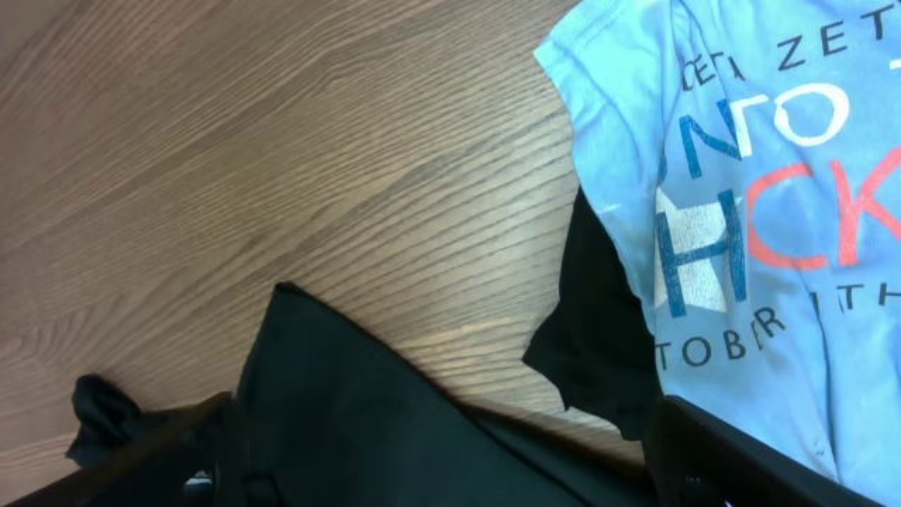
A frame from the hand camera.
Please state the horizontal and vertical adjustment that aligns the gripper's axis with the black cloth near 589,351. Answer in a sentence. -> Shift 0.088 m to the right and 0.104 m down.
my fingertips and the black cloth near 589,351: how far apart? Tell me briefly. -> About 0.212 m from the black cloth near 589,351.
